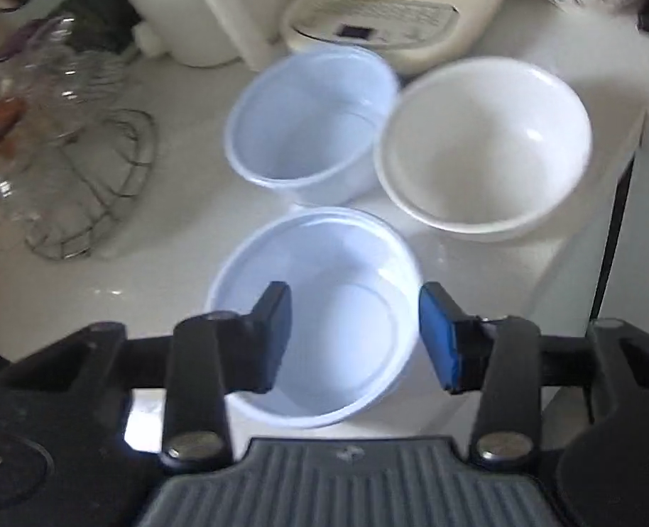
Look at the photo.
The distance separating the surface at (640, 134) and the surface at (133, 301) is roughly 37.5 centimetres.
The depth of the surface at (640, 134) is 29.8 centimetres.
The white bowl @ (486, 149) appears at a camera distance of 31.6 centimetres.
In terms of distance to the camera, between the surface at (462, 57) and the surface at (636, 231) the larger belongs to the surface at (636, 231).
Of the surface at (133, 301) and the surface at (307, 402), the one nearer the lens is the surface at (307, 402).
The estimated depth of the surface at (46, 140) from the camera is 34.9 centimetres.
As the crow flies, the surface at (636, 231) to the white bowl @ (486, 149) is 21.8 centimetres.
